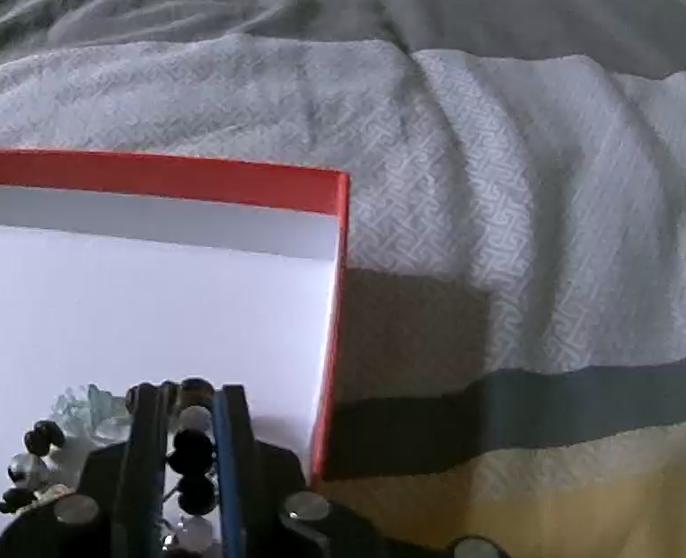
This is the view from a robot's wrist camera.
camera to pixel column 170, row 3 longer than camera to pixel column 574, row 184? (Y/N)
=> Y.
camera to pixel column 451, row 482 longer than camera to pixel column 389, row 308? (Y/N)
=> N.
camera to pixel column 253, row 535 longer than camera to pixel column 226, row 53? (Y/N)
=> N.
Pixel column 256, row 70 is how far from the camera? Answer in centimeters.
=> 23.6 cm.
For the log: distance between pixel column 389, row 308 and pixel column 451, row 482? Answer in centimeters.
=> 5.9 cm.
